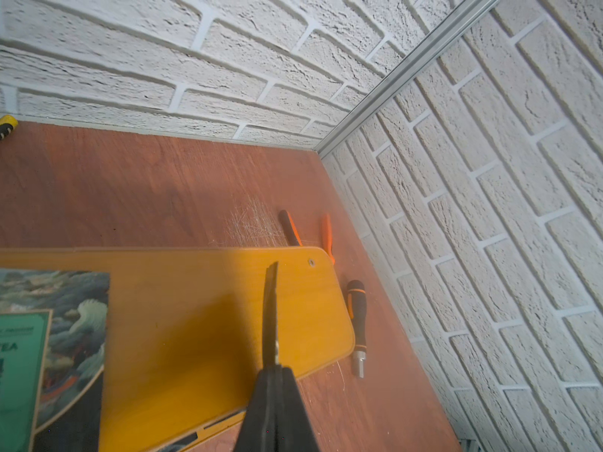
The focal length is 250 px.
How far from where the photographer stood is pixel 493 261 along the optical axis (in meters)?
0.53

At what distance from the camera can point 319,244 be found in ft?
1.66

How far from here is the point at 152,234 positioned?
29.2cm

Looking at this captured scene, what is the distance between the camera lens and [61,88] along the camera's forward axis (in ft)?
0.87

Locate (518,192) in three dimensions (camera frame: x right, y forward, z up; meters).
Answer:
(0.379, 0.492, 0.055)

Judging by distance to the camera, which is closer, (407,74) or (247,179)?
(247,179)

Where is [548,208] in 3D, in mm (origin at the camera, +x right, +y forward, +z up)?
(412, 473, 27)

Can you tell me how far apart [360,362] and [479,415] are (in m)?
0.37

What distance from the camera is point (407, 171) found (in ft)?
1.96

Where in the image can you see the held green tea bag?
[269, 309]

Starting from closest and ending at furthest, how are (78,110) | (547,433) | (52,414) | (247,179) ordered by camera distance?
(52,414) → (78,110) → (247,179) → (547,433)

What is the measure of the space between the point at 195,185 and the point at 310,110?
0.998 feet

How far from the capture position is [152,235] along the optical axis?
11.46 inches

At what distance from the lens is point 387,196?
630 mm

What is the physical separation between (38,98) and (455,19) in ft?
2.13

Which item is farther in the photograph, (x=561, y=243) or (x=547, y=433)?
(x=547, y=433)

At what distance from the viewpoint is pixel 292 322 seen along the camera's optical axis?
0.649 ft

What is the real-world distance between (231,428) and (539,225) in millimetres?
569
